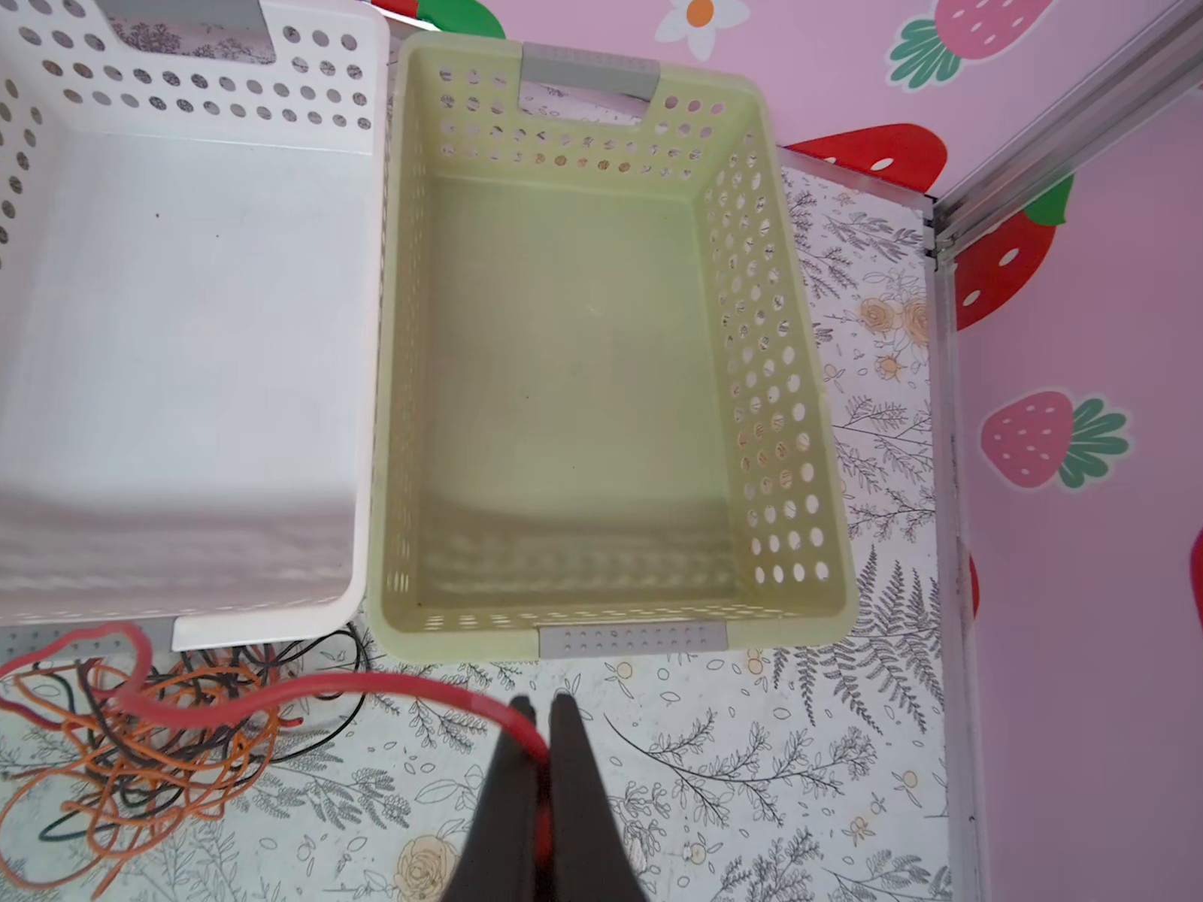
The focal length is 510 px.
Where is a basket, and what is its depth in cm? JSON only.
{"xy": [605, 477], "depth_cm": 30.4}
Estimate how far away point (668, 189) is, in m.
0.36
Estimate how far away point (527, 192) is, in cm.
34.9
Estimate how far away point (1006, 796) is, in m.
0.32
